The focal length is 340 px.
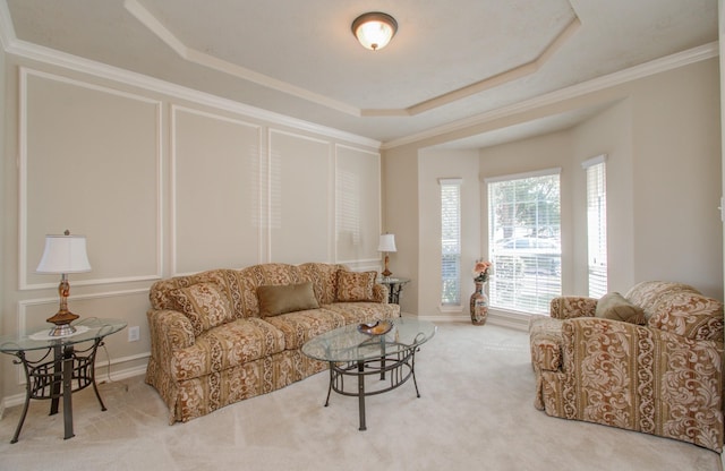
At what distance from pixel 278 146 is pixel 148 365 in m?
2.68

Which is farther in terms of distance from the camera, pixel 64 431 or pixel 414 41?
pixel 414 41

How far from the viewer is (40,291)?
8.80ft

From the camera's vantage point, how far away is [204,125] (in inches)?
141

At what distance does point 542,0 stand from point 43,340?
13.1ft

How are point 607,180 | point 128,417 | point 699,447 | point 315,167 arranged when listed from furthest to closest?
point 315,167 > point 607,180 > point 128,417 > point 699,447

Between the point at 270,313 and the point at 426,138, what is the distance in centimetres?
331

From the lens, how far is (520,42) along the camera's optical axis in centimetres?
282

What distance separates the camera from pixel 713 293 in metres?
2.73

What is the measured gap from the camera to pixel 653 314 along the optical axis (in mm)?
2256

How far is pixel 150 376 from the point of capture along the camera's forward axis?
2.93 m

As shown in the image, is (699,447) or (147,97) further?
(147,97)

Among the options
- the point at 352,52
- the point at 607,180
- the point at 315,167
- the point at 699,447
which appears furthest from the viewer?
the point at 315,167

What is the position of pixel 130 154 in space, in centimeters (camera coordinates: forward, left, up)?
(312, 213, 75)

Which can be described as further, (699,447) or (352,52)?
(352,52)

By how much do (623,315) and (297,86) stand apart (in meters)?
3.50

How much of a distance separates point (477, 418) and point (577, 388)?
27.6 inches

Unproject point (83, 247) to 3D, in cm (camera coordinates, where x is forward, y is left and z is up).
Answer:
(239, 197, -8)

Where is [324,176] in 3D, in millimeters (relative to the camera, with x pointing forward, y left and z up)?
(4699, 527, 826)

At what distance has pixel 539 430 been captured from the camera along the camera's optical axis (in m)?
2.20

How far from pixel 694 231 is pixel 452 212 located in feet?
8.96

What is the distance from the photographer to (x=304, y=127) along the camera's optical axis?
4457mm

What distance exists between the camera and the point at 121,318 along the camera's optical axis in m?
3.05
